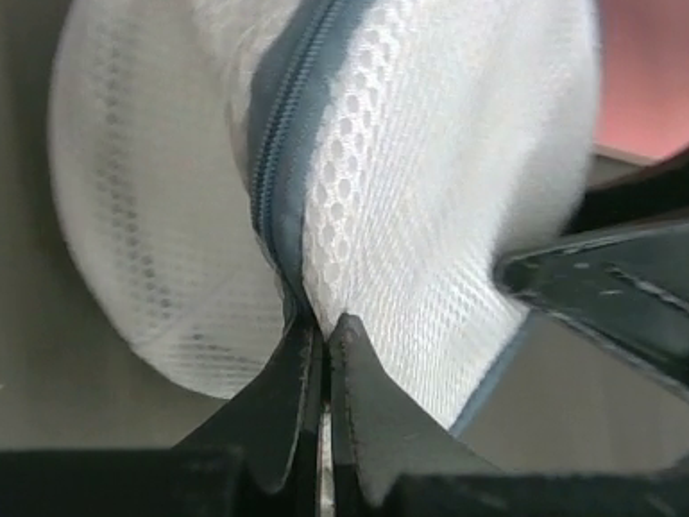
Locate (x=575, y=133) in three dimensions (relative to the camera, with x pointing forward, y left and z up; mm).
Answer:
(222, -73, 40)

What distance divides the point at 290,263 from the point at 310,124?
24 millimetres

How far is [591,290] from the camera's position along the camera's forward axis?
0.721 feet

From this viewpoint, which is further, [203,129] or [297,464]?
[203,129]

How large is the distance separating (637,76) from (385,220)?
1.189ft

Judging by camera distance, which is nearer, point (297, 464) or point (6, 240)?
point (297, 464)

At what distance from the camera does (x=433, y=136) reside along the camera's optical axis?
0.536 ft

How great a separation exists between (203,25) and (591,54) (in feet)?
0.428

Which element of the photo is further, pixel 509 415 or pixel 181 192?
pixel 509 415

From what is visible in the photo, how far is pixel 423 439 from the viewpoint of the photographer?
8.4cm

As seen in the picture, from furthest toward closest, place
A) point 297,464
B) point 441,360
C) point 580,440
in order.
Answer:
point 580,440 → point 441,360 → point 297,464

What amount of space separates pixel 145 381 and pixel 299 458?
0.167 m

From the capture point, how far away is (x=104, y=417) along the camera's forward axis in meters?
0.221

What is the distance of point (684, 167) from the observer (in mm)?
255

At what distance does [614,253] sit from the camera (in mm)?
215

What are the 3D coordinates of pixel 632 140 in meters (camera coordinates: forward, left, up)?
(0.435, -0.178, 0.073)

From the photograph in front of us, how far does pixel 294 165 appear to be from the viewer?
0.116 m

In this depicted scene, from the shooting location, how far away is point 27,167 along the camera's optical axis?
0.209 meters

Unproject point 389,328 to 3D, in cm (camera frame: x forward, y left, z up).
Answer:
(16.8, -1.1, -1.7)

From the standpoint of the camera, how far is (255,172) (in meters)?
0.117

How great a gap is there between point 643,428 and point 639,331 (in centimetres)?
28.6

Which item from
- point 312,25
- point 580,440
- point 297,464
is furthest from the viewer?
point 580,440
